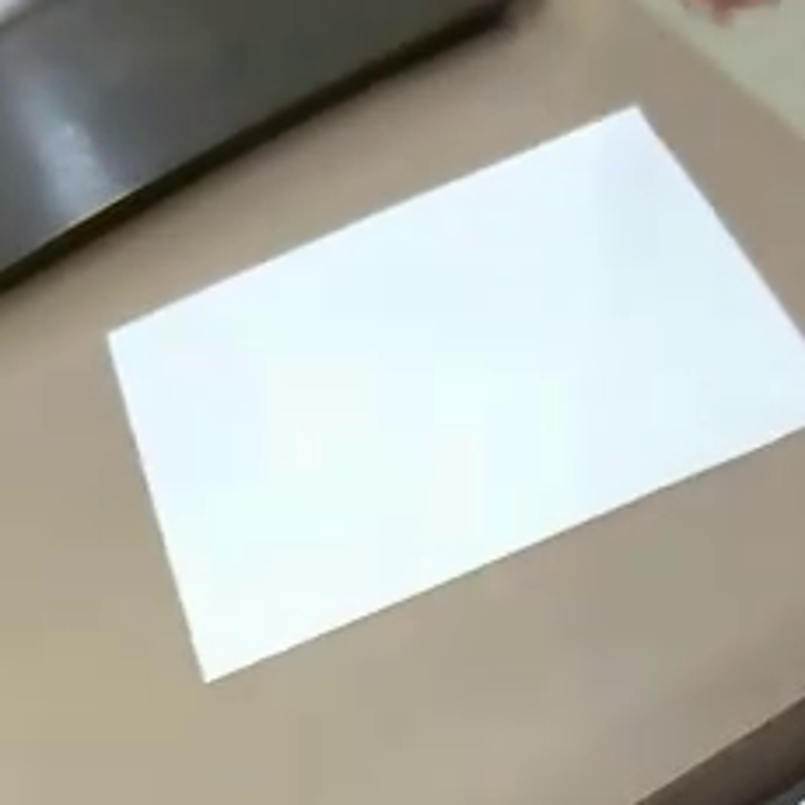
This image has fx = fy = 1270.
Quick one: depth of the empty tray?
Around 72.4 cm
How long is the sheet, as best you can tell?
Around 29.6 cm
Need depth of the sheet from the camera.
Around 56.1 cm
